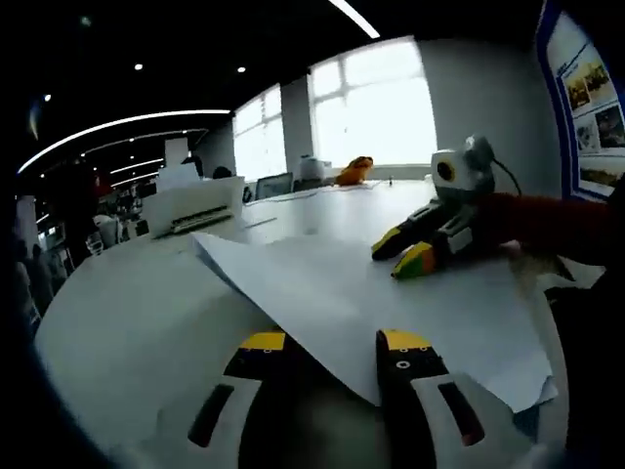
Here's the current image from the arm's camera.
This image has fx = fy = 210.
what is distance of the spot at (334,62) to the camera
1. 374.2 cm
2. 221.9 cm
2
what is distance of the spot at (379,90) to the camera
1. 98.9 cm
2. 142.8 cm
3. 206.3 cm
3
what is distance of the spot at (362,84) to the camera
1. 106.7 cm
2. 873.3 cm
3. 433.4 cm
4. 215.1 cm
4
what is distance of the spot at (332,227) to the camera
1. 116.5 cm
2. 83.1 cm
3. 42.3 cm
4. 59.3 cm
3
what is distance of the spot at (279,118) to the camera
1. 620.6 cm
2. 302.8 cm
2
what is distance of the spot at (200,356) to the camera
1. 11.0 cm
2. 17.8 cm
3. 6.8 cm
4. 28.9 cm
1
